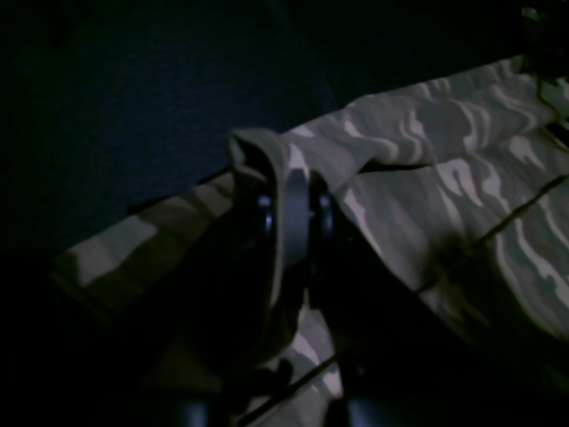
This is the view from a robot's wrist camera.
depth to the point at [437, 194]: 22.6cm
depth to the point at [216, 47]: 21.8cm
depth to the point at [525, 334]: 21.6cm
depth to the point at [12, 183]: 15.8cm
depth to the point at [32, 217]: 15.7cm
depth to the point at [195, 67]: 20.9cm
